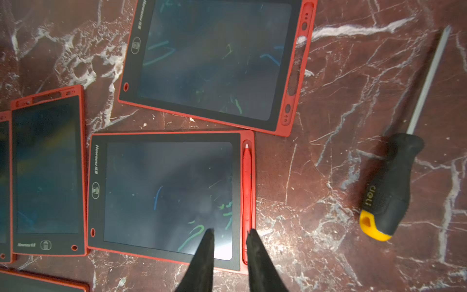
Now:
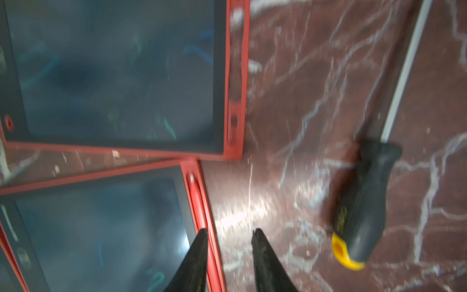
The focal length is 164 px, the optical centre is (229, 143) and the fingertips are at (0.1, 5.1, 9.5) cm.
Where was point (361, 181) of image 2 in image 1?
[389, 164]
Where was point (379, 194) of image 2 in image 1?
[405, 174]
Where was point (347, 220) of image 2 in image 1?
[375, 195]
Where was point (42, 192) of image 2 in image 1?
[129, 140]
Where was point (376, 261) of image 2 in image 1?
[401, 254]
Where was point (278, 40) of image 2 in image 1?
[328, 57]
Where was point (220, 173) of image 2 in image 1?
[269, 147]
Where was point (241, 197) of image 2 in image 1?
[283, 169]
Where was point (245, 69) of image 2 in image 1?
[302, 73]
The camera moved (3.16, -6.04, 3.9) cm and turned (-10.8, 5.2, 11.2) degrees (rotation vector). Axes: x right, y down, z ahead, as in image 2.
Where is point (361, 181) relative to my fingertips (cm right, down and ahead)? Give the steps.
Match in image 1: (389, 164)
Lens distortion: small
Without the rotation = (389, 164) rotated by (10.8, -5.2, -11.2) degrees = (362, 105)
Disparity in y = 105 - 181 = -76 px
Pixels from centre = 105 - 143 = -38 px
Depth = (focal length · move down - pixels from centre · move ahead) / disparity = (164 · (-6.04) - (-38) · 3.9) / (-76) = (-990.56 - (-148.2)) / (-76) = -842.36 / (-76) = 11.1 cm
Right of the camera ≈ 9.0 cm
Down from the camera ≈ 2.4 cm
Offset = (right, down, depth) - fingertips = (9.0, 2.4, 11.1) - (0.1, 5.1, 9.5) = (8.9, -2.7, 1.6) cm
Would the fingertips close on that exact spot? no
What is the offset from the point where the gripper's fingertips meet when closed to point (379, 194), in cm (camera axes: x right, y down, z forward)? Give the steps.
Match in image 1: (405, 174)
Lens distortion: small
Without the rotation = (405, 174) rotated by (10.8, -5.2, -11.2) degrees = (376, 111)
Disparity in y = 111 - 194 = -83 px
Pixels from centre = 111 - 143 = -32 px
Depth = (focal length · move down - pixels from centre · move ahead) / disparity = (164 · (-6.04) - (-32) · 3.9) / (-83) = (-990.56 - (-124.8)) / (-83) = -865.76 / (-83) = 10.4 cm
Right of the camera ≈ 9.5 cm
Down from the camera ≈ 3.0 cm
Offset = (right, down, depth) - fingertips = (9.5, 3.0, 10.4) - (0.1, 5.1, 9.5) = (9.4, -2.1, 0.9) cm
Would the fingertips close on that exact spot? no
